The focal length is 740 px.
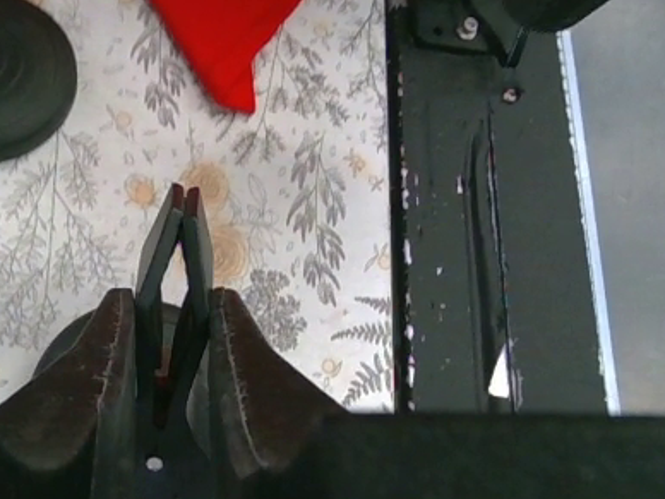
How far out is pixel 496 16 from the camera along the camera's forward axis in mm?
519

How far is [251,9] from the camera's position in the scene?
0.473 meters

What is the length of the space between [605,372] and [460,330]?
0.300 feet

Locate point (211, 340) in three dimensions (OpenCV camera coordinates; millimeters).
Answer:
(-20, 15, 120)

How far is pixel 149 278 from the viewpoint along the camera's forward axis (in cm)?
13.6

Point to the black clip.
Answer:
[177,273]

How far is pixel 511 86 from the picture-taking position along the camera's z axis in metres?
0.518

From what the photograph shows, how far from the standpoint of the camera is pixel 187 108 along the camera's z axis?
443 mm

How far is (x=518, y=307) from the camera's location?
18.57 inches

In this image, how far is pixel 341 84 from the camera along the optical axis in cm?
48.3

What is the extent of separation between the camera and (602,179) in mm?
521

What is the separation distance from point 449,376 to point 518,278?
0.078 meters

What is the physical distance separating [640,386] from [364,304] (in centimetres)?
17.3

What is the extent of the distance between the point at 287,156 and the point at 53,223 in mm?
147

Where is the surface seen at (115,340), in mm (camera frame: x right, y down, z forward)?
(-33, 14, 108)

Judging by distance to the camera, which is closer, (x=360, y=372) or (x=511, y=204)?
(x=360, y=372)

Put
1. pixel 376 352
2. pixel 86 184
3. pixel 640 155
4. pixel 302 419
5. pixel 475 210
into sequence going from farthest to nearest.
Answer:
pixel 640 155 > pixel 475 210 > pixel 376 352 > pixel 86 184 > pixel 302 419

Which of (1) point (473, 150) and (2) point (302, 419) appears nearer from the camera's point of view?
(2) point (302, 419)
